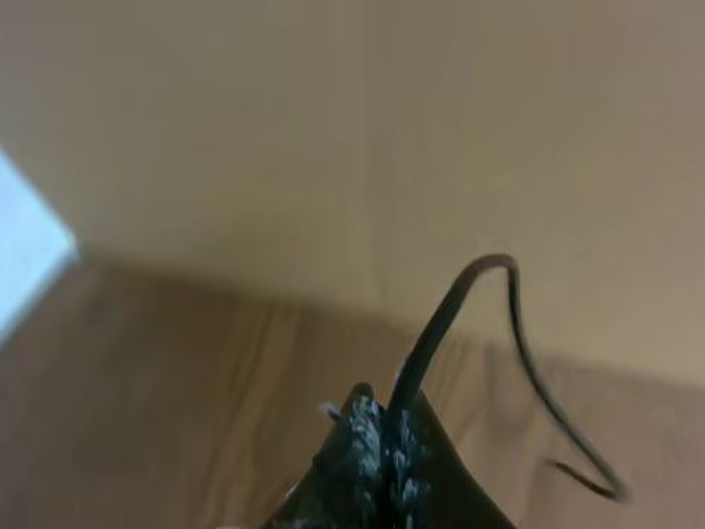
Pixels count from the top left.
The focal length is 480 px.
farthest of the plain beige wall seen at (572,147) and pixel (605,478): Pixel (605,478)
